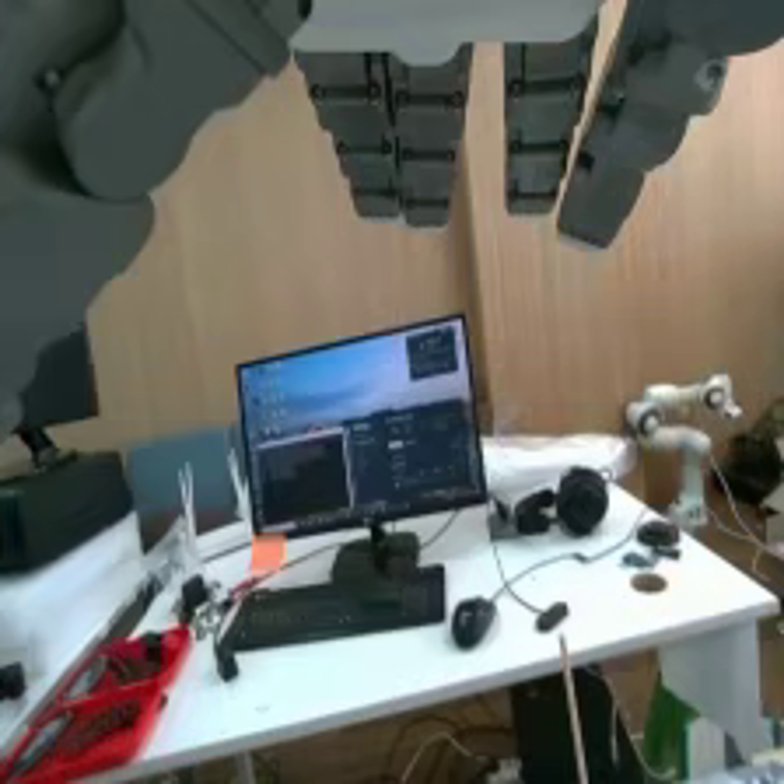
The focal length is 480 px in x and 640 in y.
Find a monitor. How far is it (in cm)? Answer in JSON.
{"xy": [365, 425], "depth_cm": 110.0}
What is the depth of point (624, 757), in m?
0.952
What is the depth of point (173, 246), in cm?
279.5
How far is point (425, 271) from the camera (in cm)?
283.6
